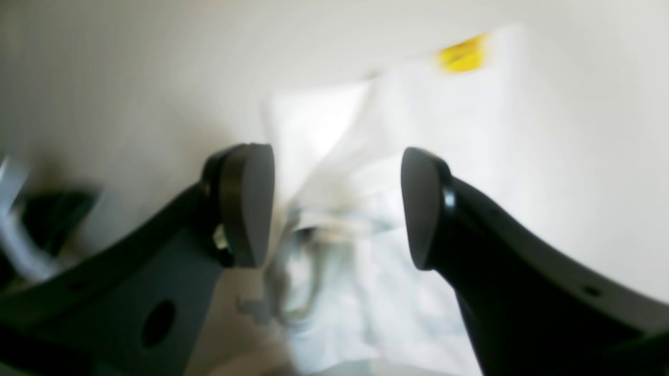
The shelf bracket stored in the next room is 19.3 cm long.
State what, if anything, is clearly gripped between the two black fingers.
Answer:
nothing clearly gripped
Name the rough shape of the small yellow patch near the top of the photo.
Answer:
roughly rectangular
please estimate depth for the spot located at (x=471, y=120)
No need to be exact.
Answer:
about 26 cm
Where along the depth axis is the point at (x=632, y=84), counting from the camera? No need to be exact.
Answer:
about 23 cm
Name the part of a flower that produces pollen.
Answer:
the anther
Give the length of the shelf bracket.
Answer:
19.3 cm
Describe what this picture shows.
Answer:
Two black gripper fingers are open over a blurry, crumpled white item that looks like fabric, with a small yellow patch near its top, on a pale surface.
